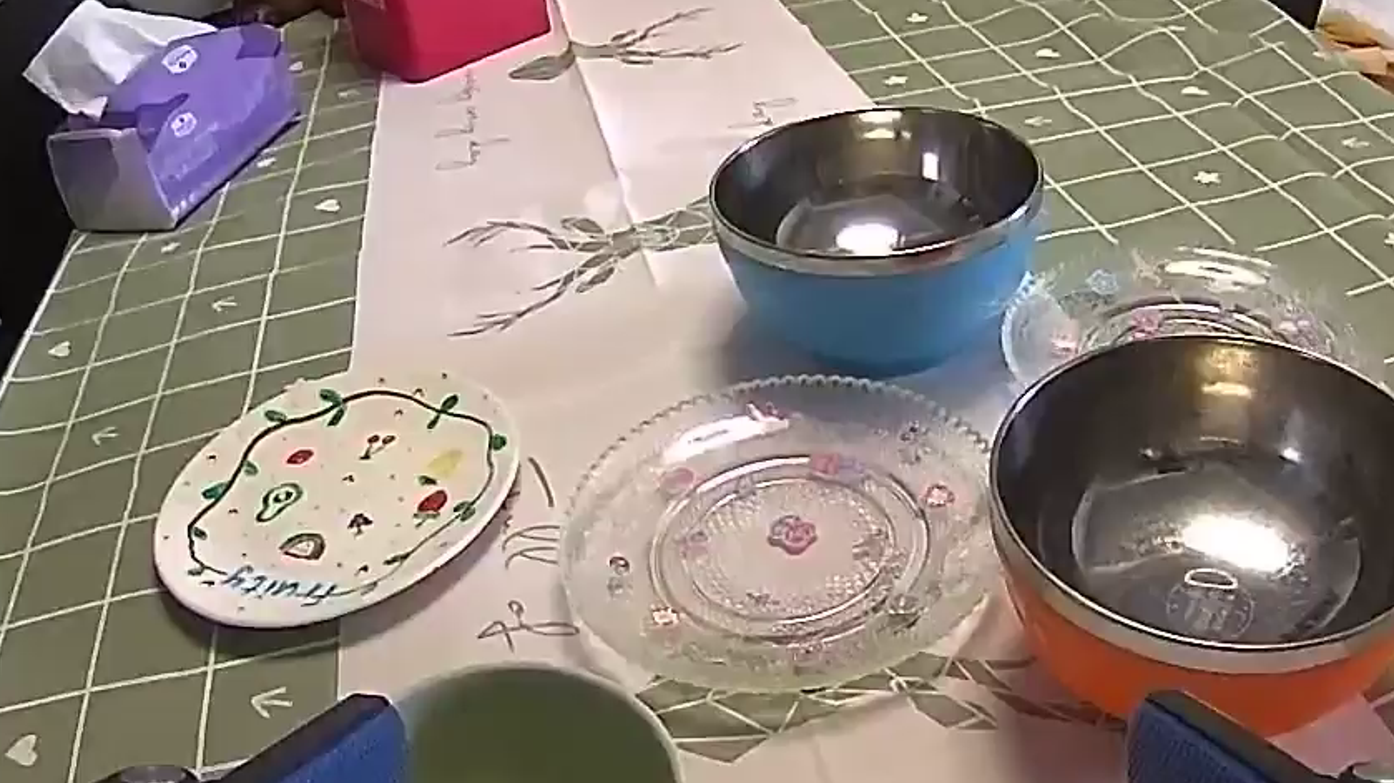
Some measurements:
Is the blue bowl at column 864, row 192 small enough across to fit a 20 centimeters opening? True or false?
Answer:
True.
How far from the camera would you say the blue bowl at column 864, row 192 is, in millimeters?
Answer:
Along the camera's viewing axis, the blue bowl at column 864, row 192 is 502 millimeters out.
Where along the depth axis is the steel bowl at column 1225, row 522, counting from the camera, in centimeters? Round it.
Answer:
Along the camera's viewing axis, the steel bowl at column 1225, row 522 is 34 centimeters out.
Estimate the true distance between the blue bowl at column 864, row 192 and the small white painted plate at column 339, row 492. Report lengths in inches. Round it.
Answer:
The distance separating the blue bowl at column 864, row 192 and the small white painted plate at column 339, row 492 is roughly 9 inches.
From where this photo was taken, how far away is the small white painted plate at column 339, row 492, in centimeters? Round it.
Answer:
From the viewpoint of this photo, the small white painted plate at column 339, row 492 is 45 centimeters away.
